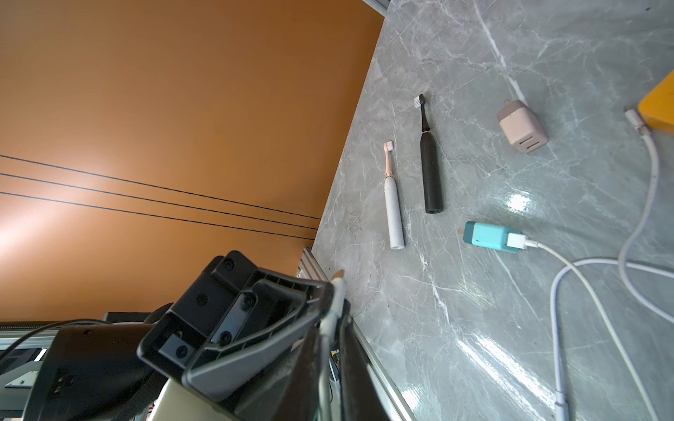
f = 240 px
What's your best estimate of how long the beige adapter at <522, 127> is? In cm, please.

Best guess, 6.3cm.

Report the depth value at the teal adapter at <489, 236>. In cm, please.

Estimated at 28.1cm.

How far does the teal adapter at <489, 236> sit from the beige adapter at <522, 127>? In cm, please.

approx 12.0cm

